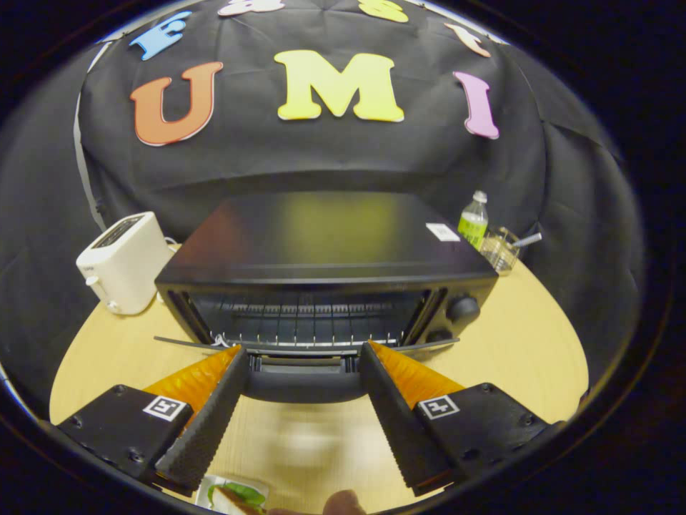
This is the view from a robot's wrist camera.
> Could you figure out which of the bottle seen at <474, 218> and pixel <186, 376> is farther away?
The bottle seen at <474, 218>, I'd say.
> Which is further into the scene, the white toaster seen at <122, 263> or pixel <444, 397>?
The white toaster seen at <122, 263> is deeper.
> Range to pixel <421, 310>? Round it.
22 centimetres or so.
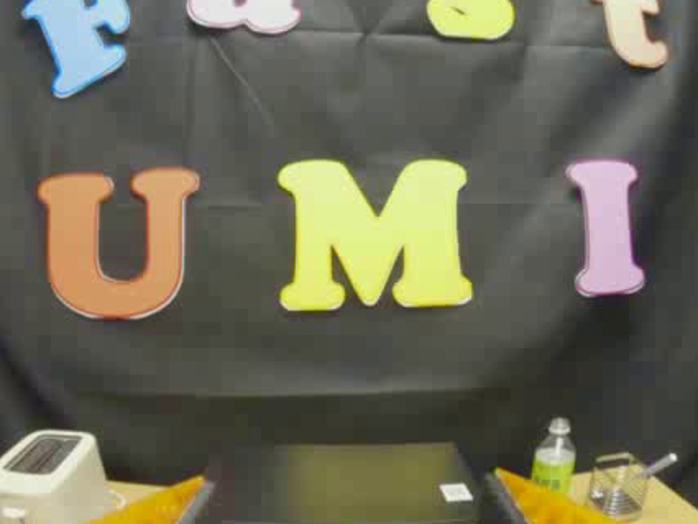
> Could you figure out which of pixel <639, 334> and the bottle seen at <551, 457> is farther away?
Pixel <639, 334>, I'd say.
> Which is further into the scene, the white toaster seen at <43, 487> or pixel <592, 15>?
Pixel <592, 15> is deeper.
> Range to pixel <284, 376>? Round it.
92 centimetres or so.
